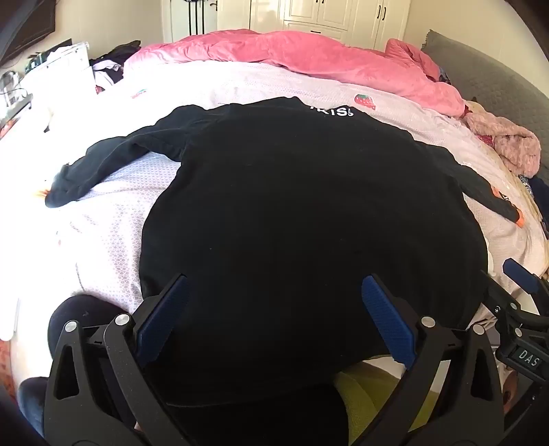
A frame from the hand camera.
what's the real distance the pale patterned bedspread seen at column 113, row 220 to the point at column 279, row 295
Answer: about 18.8cm
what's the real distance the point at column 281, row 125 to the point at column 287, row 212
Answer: about 16.5cm
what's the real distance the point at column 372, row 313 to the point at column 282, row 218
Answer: about 11.9cm
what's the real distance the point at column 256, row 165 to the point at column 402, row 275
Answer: about 19.2cm
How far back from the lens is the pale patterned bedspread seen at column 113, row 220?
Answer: about 18.0cm
